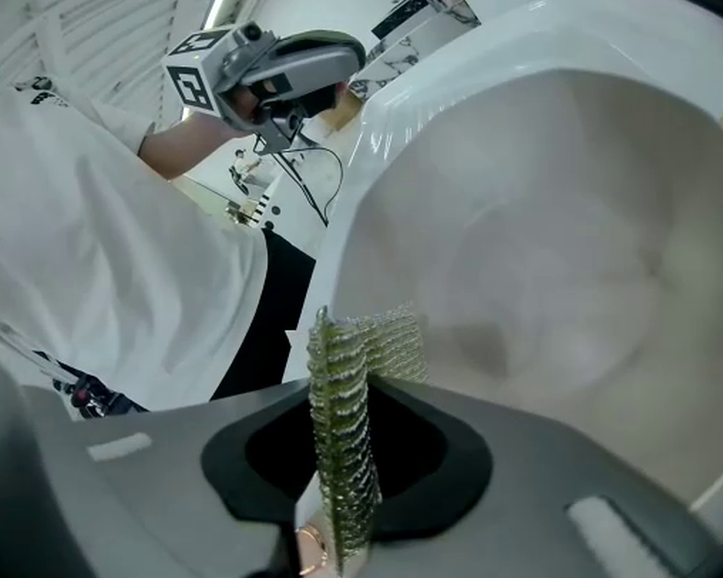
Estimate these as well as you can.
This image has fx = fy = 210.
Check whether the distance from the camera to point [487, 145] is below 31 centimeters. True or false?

true

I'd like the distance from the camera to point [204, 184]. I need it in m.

3.052

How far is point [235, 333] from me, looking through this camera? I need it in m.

0.272

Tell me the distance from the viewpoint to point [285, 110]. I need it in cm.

18.0

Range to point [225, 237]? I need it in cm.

30.2

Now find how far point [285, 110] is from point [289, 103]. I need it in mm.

10

